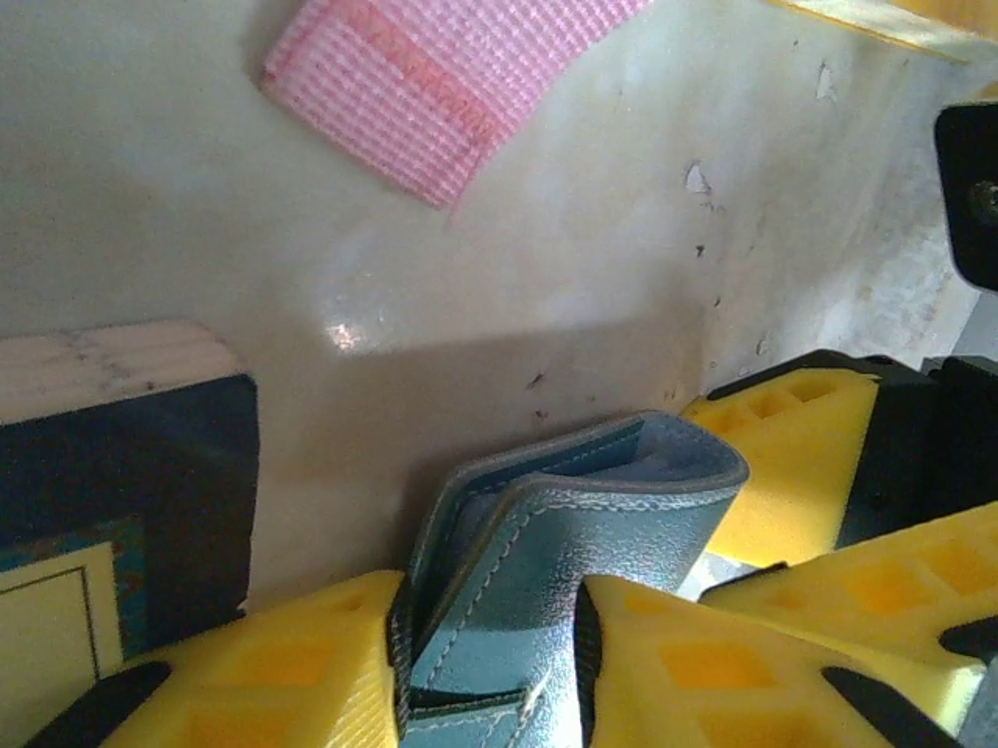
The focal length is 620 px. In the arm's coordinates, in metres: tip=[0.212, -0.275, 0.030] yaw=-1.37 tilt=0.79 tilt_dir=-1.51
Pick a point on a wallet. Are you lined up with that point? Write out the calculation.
Wallet: pixel (577, 522)
Spot straight below the gripper: (490, 600)
Offset right in the image ≈ 0.015 m
Offset up in the image ≈ 0.009 m
Image right, in the arm's axes = (cos(yaw), sin(yaw)) = (cos(-1.37), sin(-1.37)) = (0.199, -0.980)
Image up, in the arm's axes = (-sin(yaw), cos(yaw)) = (0.980, 0.199)
Move = offset right × image right + offset up × image up = 0.015 × (0.199, -0.980) + 0.009 × (0.980, 0.199) = (0.012, -0.013) m
Target = tip + move = (0.212, -0.275) + (0.012, -0.013) = (0.224, -0.288) m
Length of the move = √(0.012² + (-0.013)²) = 0.018 m
Lined up (within 0.02 m)? 0.018 < 0.02, so yes
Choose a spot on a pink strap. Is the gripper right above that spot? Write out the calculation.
Pink strap: pixel (421, 78)
Spot straight below the gripper: (490, 600)
Offset right in the image ≈ 0.004 m
Offset up in the image ≈ 0.072 m
Image right, in the arm's axes = (cos(yaw), sin(yaw)) = (cos(-1.37), sin(-1.37)) = (0.199, -0.980)
Image up, in the arm's axes = (-sin(yaw), cos(yaw)) = (0.980, 0.199)
Move = offset right × image right + offset up × image up = 0.004 × (0.199, -0.980) + 0.072 × (0.980, 0.199) = (0.071, 0.010) m
Target = tip + move = (0.212, -0.275) + (0.071, 0.010) = (0.283, -0.265) m
Length of the move = √(0.071² + 0.010²) = 0.072 m
Lined up (within 0.02 m)? 0.072 ≥ 0.02, so no
